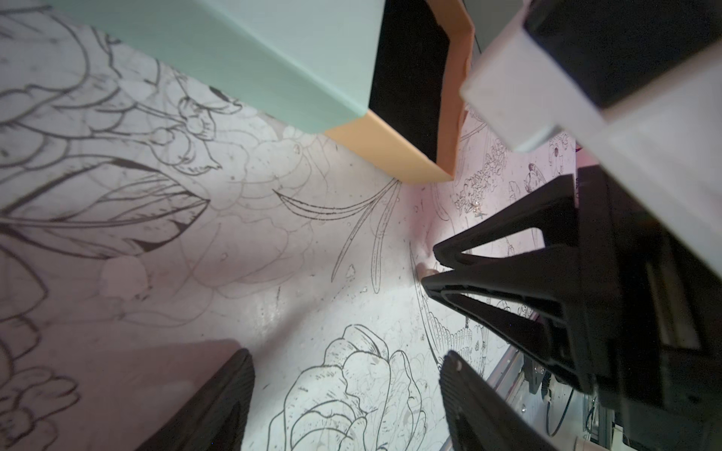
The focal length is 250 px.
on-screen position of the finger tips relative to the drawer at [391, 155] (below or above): below
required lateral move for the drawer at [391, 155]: right
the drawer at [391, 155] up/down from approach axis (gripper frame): 60 mm up
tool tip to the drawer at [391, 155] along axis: 59 mm
